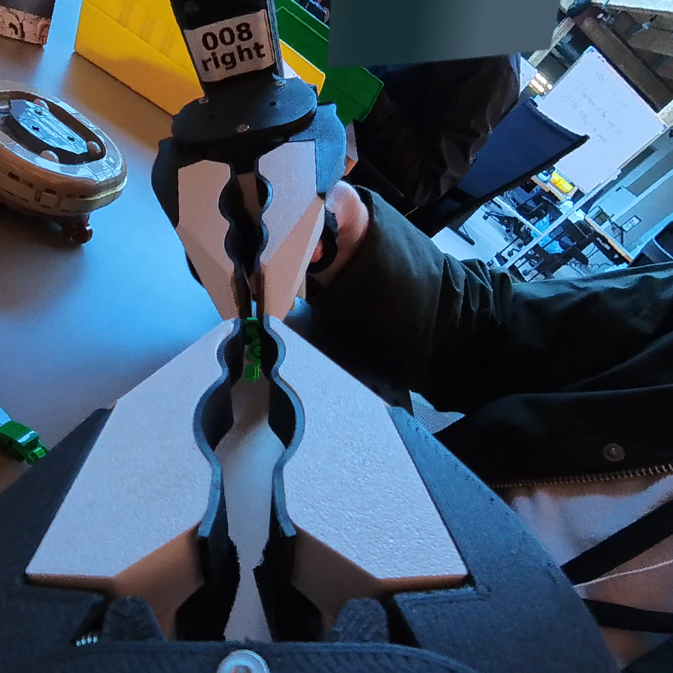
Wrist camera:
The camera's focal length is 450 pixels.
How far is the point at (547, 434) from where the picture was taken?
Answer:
369 mm
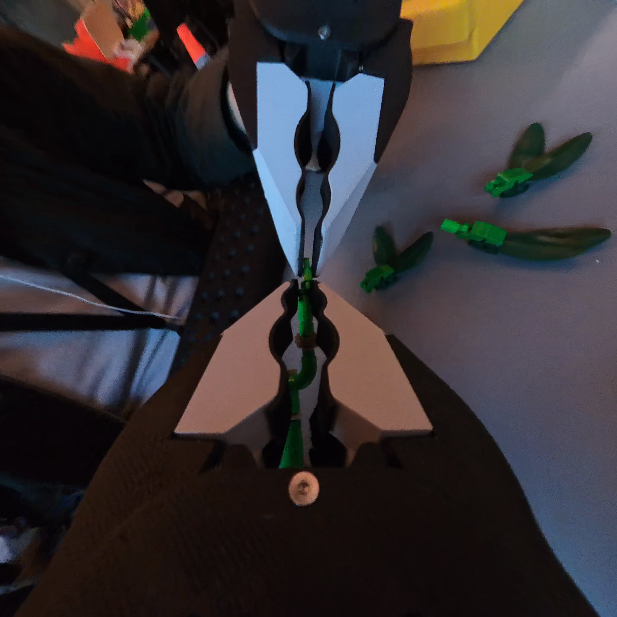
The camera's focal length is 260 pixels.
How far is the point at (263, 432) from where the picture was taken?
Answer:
70 mm
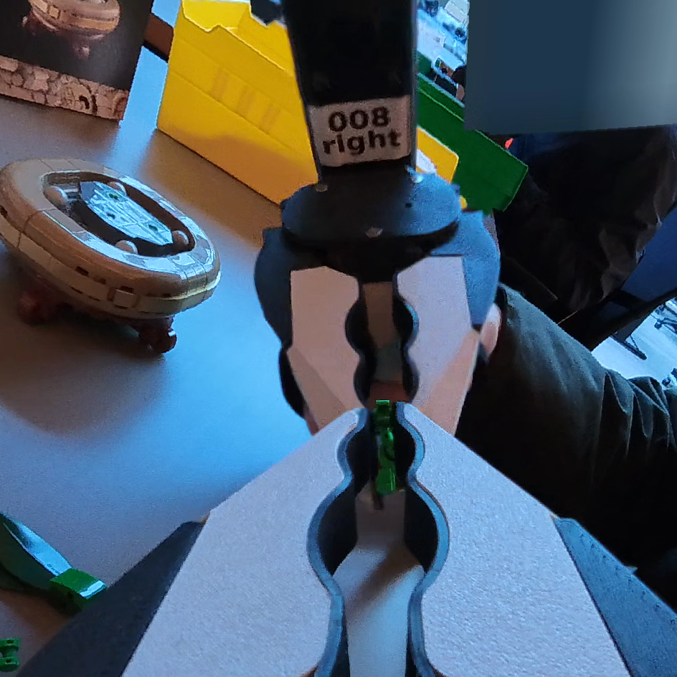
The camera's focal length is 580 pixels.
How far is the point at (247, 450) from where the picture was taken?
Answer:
297 mm
